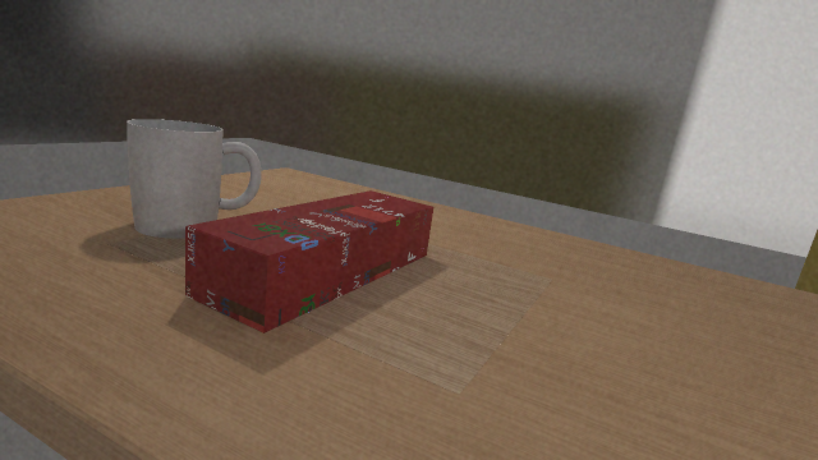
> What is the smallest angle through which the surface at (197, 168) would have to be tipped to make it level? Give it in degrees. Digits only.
89
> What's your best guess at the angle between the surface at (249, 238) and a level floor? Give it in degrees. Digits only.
0
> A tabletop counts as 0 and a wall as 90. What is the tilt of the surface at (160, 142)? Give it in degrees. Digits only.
90
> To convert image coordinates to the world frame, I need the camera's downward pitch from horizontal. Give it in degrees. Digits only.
16
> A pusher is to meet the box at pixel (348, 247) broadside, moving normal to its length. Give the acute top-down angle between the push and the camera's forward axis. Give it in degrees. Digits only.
60
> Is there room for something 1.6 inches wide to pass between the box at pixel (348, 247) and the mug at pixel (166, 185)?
yes
